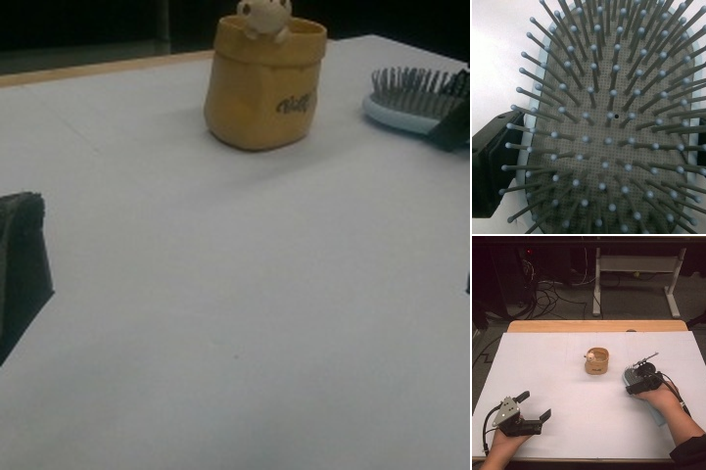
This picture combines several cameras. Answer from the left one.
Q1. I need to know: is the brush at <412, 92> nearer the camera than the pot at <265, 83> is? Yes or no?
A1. No

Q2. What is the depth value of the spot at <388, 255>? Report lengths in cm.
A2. 21.9 cm

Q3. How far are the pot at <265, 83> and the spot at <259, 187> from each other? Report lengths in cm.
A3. 6.9 cm

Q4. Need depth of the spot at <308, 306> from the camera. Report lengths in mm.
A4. 185 mm

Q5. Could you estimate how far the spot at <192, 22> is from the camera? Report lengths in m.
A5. 1.908 m

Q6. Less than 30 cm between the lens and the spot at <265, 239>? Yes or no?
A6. Yes

